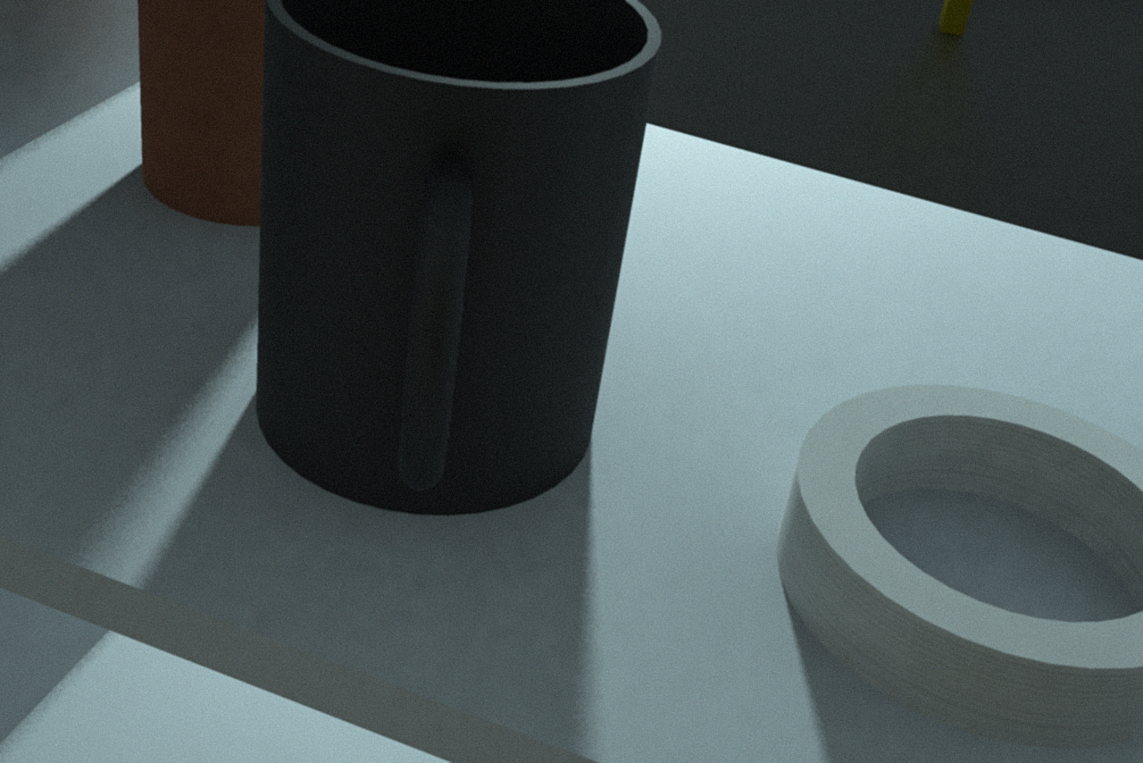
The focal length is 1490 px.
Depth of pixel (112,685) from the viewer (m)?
approx. 0.617 metres
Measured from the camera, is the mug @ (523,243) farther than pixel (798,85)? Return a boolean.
false
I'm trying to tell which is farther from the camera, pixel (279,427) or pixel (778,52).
pixel (778,52)
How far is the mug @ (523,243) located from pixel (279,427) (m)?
approx. 0.085 metres
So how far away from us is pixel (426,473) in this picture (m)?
approx. 0.309 metres
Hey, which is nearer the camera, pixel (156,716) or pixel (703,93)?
pixel (156,716)
